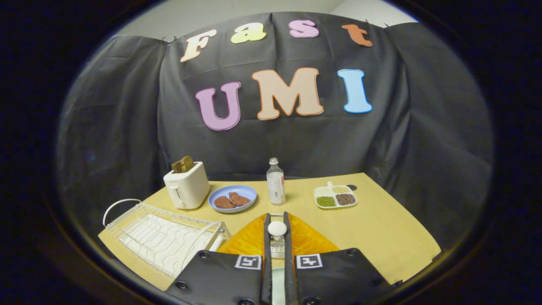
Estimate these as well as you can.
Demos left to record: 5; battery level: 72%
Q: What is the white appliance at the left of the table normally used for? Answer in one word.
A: Toasting
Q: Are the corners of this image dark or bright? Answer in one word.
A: Dark
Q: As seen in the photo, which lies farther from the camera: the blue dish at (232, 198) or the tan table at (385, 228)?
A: The blue dish
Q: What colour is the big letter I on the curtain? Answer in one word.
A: Blue
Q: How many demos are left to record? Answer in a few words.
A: 5 demos
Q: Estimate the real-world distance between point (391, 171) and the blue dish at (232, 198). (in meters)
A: ~0.947 meters
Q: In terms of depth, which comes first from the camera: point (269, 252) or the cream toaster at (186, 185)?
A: Point (269, 252)
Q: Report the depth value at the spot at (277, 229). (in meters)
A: ~0.100 meters
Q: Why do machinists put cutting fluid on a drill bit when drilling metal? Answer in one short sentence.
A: It cools and lubricates the bit so it cuts better and lasts longer.
